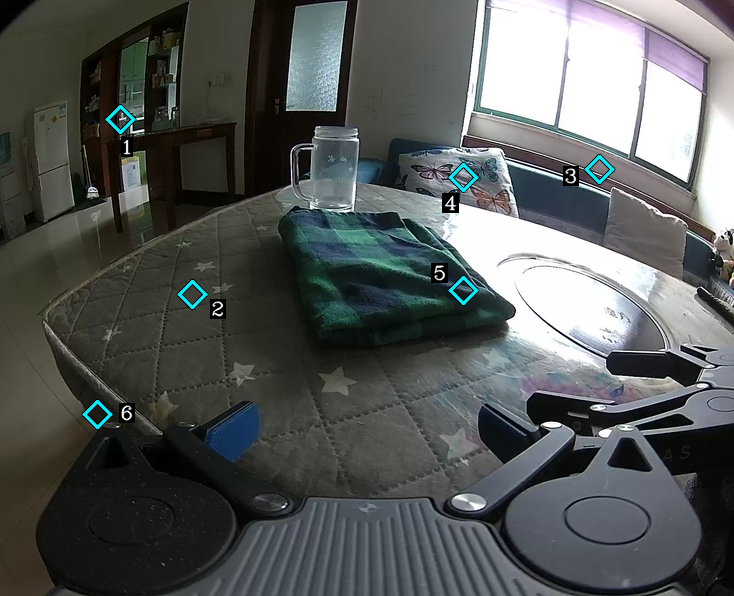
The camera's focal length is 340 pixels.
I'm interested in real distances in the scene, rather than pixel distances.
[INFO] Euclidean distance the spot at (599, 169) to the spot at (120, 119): 545.2 cm.
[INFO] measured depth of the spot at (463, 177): 163.6 cm.
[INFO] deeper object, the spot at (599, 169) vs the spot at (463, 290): The spot at (599, 169).
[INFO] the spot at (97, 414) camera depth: 20.6 cm.
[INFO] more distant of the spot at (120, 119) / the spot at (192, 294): The spot at (120, 119).
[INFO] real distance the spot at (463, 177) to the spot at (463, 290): 158.7 cm.
